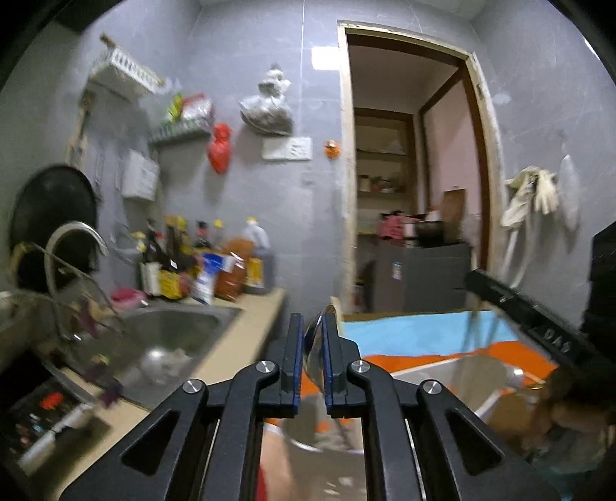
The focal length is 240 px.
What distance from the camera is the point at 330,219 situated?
2.703ft

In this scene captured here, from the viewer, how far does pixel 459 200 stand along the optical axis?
4.294ft

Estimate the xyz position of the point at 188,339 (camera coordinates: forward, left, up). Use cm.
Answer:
(59.5, 35.2, -23.0)

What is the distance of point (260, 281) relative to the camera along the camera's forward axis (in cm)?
74.9

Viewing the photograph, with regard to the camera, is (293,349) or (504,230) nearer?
(293,349)

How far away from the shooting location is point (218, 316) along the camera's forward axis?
1.897 feet

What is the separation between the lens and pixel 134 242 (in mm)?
664

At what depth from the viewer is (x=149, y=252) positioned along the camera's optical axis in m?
0.642

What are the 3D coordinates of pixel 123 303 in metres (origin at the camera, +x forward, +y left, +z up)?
(0.556, 0.574, -0.133)

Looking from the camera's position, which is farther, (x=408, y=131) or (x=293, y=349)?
(x=408, y=131)

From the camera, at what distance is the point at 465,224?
1168 millimetres

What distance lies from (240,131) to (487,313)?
3.298ft

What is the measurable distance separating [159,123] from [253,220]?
2.008 ft

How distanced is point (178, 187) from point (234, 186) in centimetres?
25.2

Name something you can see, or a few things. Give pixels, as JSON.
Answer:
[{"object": "blurred grey metal cup", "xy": [327, 427]}, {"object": "curved tap", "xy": [76, 226]}]

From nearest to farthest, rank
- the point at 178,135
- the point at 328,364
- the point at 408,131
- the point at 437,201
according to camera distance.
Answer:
the point at 328,364 → the point at 178,135 → the point at 437,201 → the point at 408,131

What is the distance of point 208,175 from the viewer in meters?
0.802

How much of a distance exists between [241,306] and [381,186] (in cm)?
185.2
